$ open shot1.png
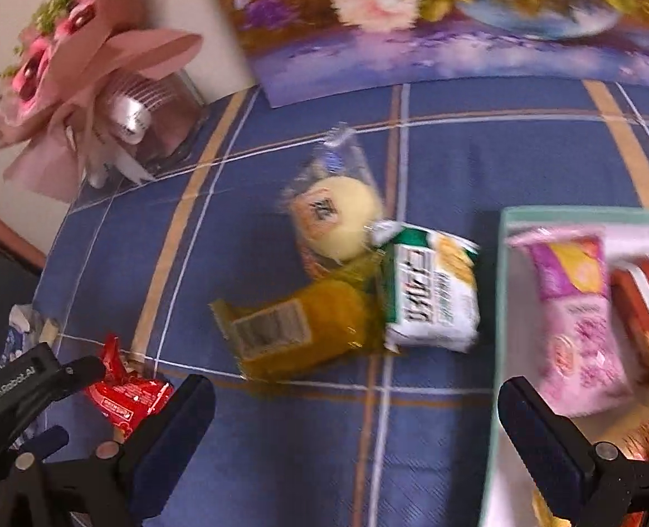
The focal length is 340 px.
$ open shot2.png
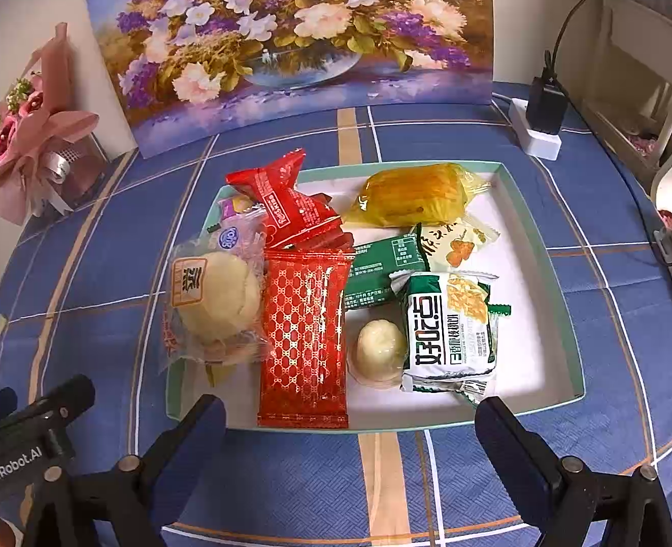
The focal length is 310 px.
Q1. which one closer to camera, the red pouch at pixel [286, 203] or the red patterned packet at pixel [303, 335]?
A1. The red patterned packet

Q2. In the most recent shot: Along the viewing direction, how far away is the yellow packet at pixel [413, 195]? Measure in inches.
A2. 8.8 inches

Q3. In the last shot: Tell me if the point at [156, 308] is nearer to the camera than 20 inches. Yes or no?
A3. Yes

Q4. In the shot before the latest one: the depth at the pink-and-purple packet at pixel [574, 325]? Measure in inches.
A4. 4.9 inches

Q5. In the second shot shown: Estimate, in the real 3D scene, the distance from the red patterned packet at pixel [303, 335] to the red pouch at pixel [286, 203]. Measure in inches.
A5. 3.7 inches

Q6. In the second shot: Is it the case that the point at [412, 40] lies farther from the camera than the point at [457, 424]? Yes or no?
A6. Yes

